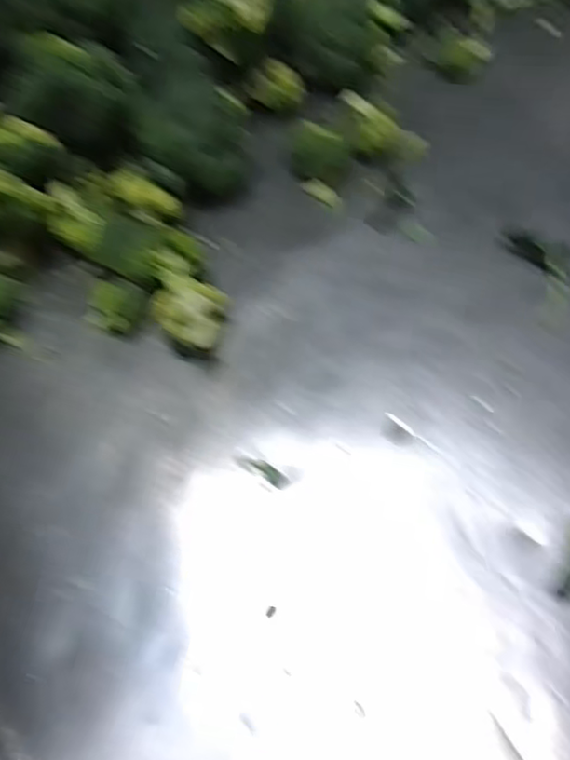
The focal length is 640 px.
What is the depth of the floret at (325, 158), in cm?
71.6
